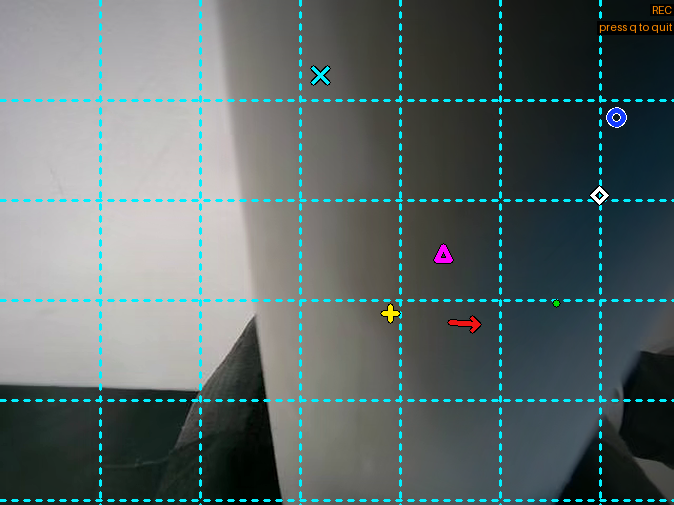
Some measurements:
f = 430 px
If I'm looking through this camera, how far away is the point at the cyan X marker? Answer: 11.8cm
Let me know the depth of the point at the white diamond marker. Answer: 8.3cm
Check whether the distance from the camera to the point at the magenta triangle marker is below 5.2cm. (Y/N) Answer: N
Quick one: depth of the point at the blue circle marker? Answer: 7.4cm
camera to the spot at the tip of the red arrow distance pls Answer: 6.5cm
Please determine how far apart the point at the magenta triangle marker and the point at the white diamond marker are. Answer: 3.9cm
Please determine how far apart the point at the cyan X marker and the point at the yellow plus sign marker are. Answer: 7.8cm
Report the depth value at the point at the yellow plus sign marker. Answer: 6.7cm
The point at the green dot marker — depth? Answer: 7.0cm
